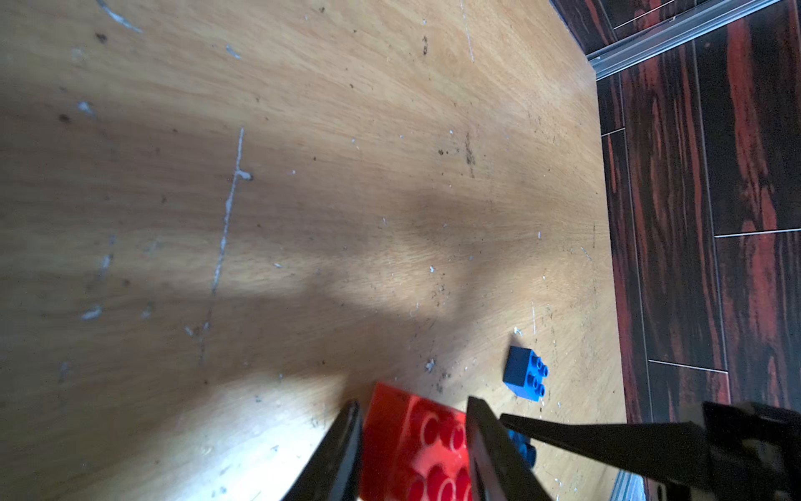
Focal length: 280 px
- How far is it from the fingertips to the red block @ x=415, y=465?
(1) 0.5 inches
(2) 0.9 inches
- (1)
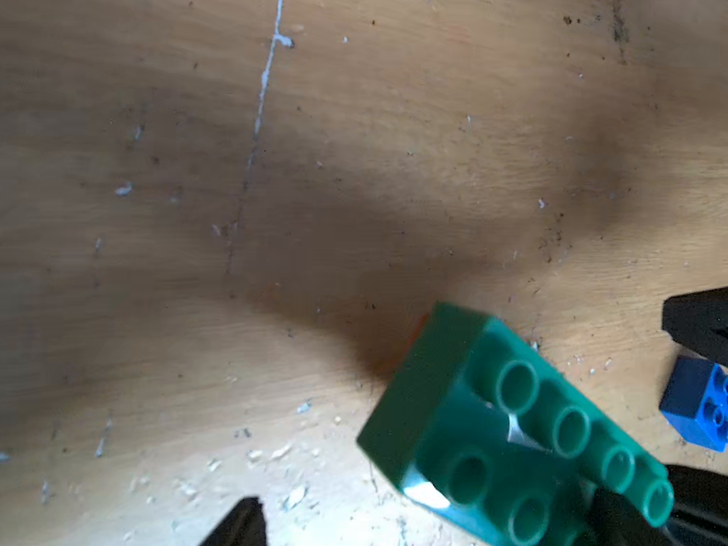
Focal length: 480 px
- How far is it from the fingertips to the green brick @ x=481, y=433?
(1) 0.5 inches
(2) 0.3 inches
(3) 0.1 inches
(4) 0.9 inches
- (4)
